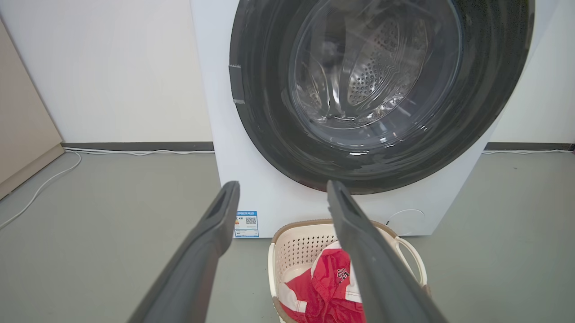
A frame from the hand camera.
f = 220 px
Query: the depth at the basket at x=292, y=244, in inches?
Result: 21.1 inches
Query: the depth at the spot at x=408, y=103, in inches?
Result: 18.0 inches
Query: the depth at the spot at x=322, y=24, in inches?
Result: 14.5 inches
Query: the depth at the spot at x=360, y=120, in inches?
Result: 19.1 inches
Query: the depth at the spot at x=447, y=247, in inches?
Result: 24.6 inches
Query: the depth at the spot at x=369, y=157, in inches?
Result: 18.5 inches
